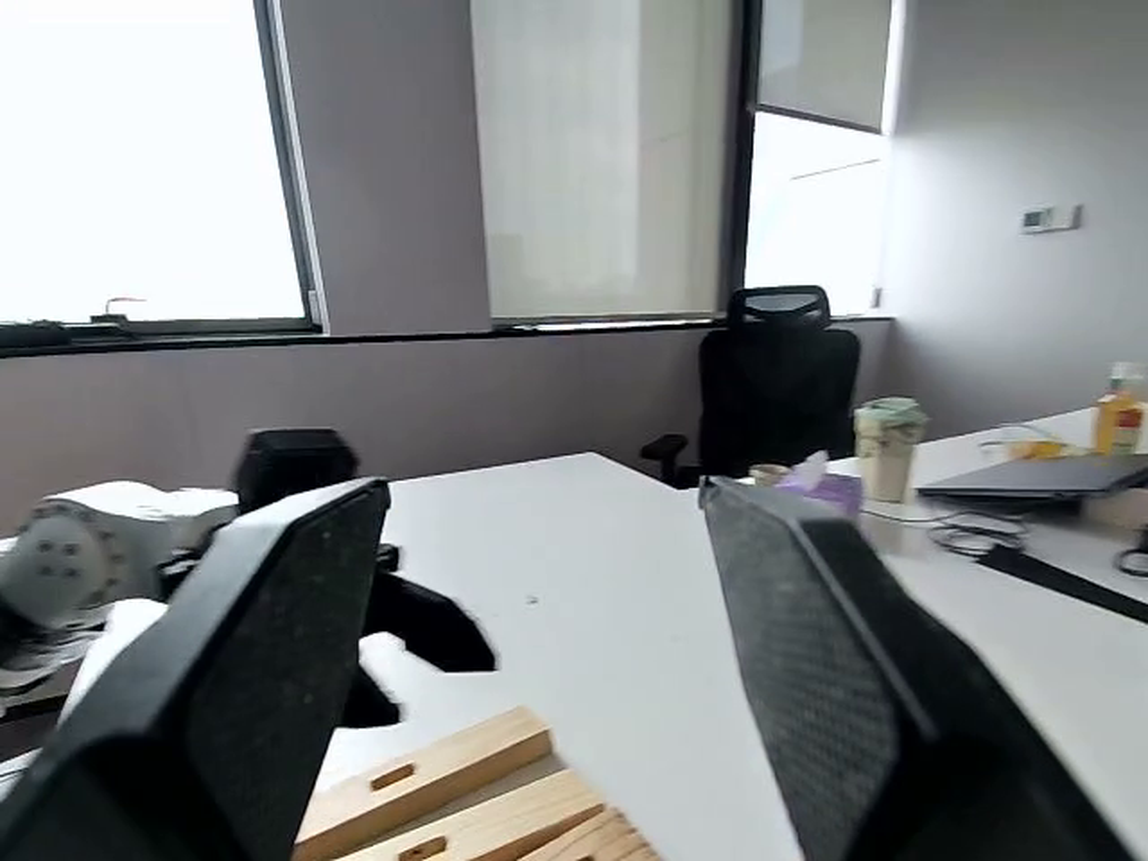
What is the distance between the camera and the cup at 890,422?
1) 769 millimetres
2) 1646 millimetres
1) 769 millimetres
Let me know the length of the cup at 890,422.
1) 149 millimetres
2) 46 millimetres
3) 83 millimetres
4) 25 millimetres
1) 149 millimetres
